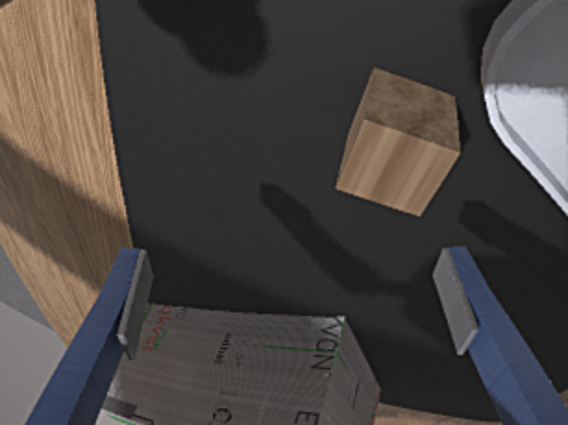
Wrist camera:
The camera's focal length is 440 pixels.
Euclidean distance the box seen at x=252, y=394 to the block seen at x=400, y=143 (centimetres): 19.0
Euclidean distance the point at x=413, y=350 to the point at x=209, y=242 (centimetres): 15.7
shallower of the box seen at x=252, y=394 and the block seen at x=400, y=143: block
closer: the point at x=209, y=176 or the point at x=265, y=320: point at x=209, y=176
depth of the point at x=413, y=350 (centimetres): 28.6
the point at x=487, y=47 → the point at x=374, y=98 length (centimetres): 4.1
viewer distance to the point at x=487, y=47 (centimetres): 12.2
